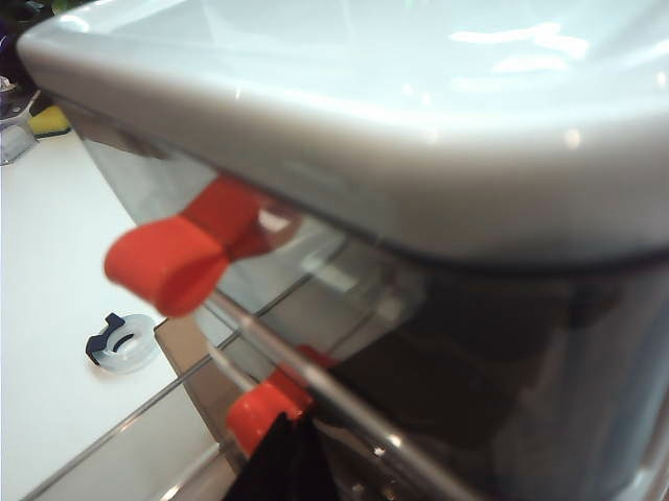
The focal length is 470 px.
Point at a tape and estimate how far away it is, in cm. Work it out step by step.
Pixel: (124, 342)
Opposite edges: (120, 373), (124, 316)
Size in pixels = sqrt((124 - 120)^2 + (373 - 316)^2) = 57 px
Physical size ≈ 4.6 cm
Depth = focal length * physical size / size in pixels = 470 * 4.6 / 57 = 37.9 cm
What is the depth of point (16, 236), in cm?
57.0
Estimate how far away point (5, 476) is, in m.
0.312
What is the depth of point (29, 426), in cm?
34.1
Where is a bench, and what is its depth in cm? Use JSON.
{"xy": [63, 261], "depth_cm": 50.2}
